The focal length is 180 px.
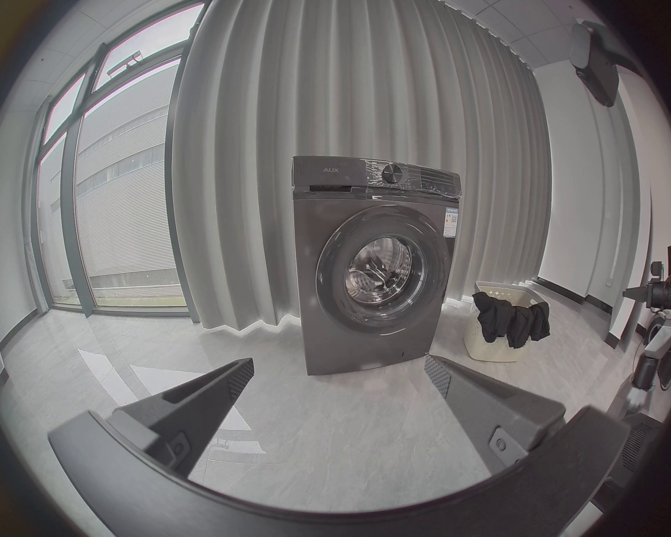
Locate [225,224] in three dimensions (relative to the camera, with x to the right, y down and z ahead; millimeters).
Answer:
(-554, -220, 819)

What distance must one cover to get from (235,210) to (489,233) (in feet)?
5.770

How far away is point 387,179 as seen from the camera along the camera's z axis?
496 millimetres

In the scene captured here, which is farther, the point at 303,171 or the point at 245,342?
the point at 245,342

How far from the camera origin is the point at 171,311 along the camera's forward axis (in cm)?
108.1

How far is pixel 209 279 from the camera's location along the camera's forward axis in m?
0.920

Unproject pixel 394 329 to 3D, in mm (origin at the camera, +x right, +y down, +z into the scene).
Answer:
(222, 229, 644)

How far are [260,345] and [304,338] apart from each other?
0.430 m

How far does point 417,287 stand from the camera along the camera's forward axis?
0.636 metres

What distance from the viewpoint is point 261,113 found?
0.675 m

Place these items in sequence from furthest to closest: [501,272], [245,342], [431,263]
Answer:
[501,272], [245,342], [431,263]

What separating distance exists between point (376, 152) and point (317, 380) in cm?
116.8

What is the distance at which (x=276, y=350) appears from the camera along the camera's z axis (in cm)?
88.3

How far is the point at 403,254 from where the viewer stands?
25.95 inches

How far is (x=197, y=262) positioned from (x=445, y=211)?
1198 millimetres

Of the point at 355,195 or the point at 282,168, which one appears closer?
the point at 355,195

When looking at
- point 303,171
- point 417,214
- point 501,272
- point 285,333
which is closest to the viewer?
point 303,171

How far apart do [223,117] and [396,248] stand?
40.29 inches

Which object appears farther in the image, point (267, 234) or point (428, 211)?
point (267, 234)

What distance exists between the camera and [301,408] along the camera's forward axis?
0.577 metres

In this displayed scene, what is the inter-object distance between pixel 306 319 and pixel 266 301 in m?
0.491

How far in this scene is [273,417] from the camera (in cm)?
52.7

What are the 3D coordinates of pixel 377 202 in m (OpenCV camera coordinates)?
(0.128, -0.199, 0.522)
